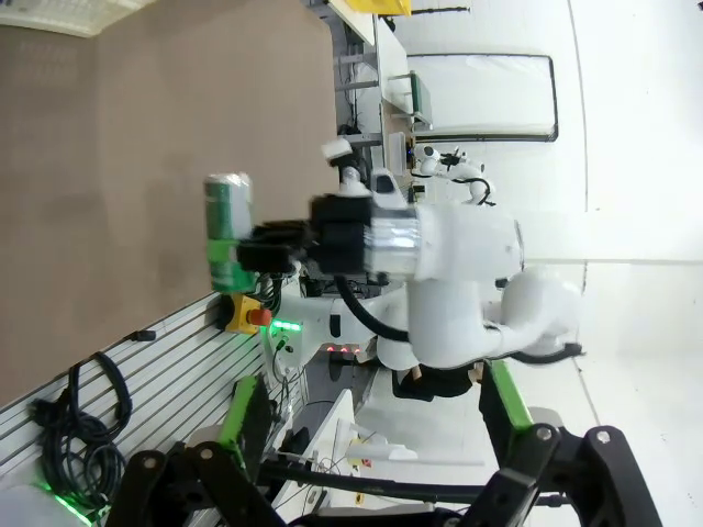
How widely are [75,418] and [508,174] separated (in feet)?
14.183

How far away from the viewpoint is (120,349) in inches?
21.58

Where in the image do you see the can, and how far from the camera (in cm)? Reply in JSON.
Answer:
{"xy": [226, 231], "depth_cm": 40.1}

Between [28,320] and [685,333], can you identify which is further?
[685,333]

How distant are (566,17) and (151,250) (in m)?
4.744

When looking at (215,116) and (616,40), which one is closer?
(215,116)

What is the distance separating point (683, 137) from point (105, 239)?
5.160 meters

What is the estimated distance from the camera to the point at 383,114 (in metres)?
2.381

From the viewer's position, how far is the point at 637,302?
3.836 m

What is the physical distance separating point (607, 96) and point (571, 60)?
1.812ft

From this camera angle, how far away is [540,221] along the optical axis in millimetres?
4012

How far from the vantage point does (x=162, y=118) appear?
44.7cm

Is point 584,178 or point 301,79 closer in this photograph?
point 301,79

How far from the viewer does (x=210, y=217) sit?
40.4 centimetres

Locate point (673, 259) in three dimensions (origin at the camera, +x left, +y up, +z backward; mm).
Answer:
(-3757, 120, -3581)

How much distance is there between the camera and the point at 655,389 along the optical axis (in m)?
3.272

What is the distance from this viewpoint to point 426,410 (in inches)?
149.41

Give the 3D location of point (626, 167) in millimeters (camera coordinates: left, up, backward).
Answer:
(-3014, 1128, -3557)
